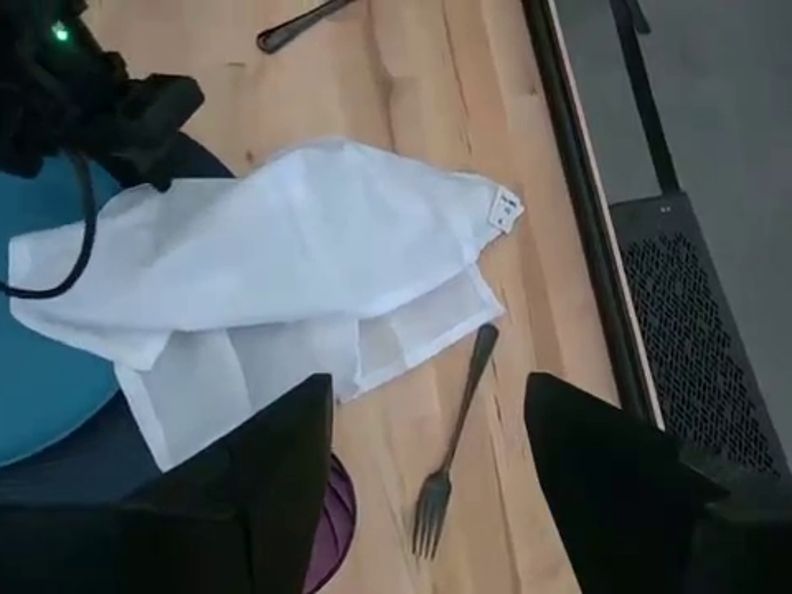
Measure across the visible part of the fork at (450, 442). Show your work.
Actual size ≈ 20.8 cm
Endpoints: (418, 556), (484, 325)
Size in the image = √((484 − 418)² + (556 − 325)²) = 240 px
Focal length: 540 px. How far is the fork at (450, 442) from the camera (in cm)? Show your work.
Depth = focal length × actual size ÷ size in the image = 540 × 20.8 ÷ 240 = 46.8 cm
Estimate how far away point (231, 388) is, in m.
0.43
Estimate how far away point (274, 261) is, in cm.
43.2
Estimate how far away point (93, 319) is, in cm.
38.5
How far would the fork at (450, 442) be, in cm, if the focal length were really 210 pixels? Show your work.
Depth = focal length × actual size ÷ size in the image = 210 × 20.8 ÷ 240 = 18.2 cm
